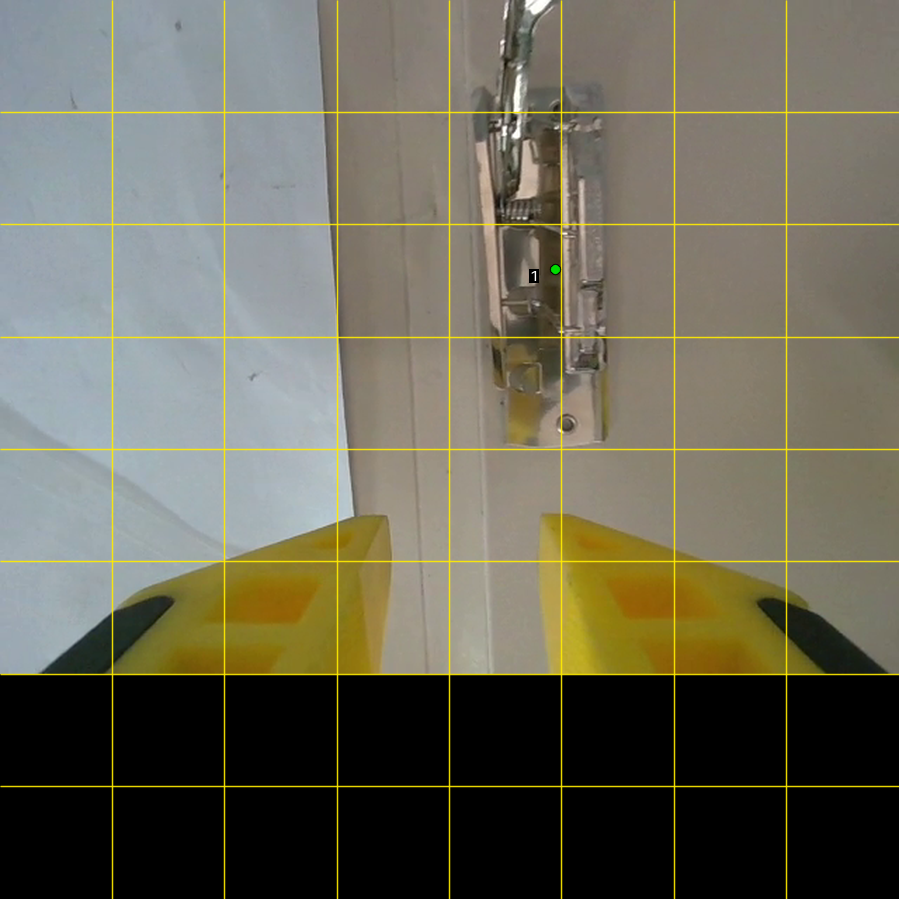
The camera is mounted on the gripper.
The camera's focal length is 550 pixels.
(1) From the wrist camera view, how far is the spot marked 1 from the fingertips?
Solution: about 89 millimetres
